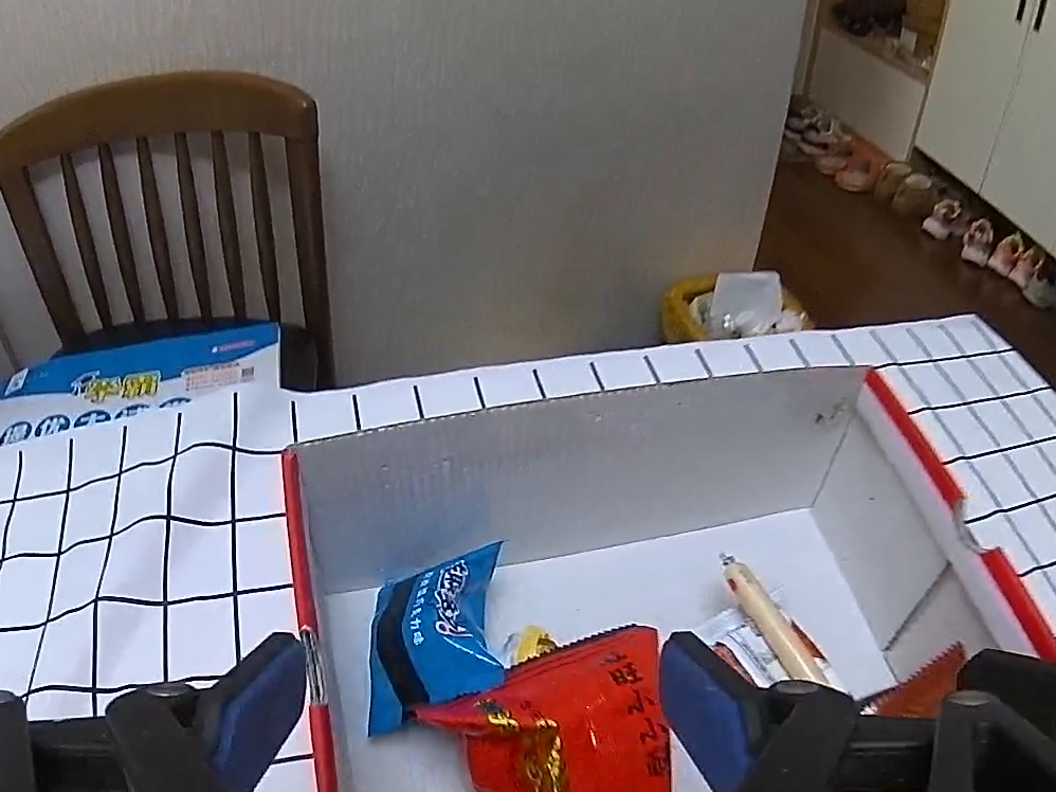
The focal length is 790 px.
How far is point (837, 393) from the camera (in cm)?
35.6
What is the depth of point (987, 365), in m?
0.52
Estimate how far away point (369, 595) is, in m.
0.38
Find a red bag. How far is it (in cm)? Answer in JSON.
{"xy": [571, 739], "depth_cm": 26.6}
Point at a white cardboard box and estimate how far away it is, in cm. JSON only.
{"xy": [612, 500], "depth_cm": 37.5}
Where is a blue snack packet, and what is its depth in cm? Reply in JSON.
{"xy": [430, 652], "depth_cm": 31.0}
